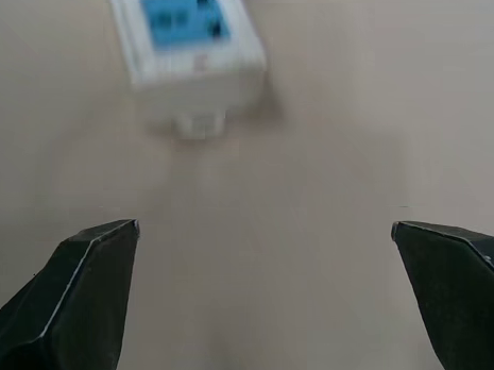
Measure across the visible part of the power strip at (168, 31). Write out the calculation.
True size ≈ 5.5 cm
Opposite edges: (123, 43), (246, 12)
Size in the image = √((246 − 123)² + (43 − 12)²) = 127 px
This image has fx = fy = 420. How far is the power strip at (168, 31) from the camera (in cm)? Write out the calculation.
Distance from the camera = focal length × true size ÷ size in the image = 420 × 5.5 ÷ 127 = 18.2 cm
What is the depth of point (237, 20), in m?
0.179
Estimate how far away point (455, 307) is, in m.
0.079
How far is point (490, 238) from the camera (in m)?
0.076
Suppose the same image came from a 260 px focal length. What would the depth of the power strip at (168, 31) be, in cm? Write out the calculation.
Distance from the camera = focal length × true size ÷ size in the image = 260 × 5.5 ÷ 127 = 11.3 cm
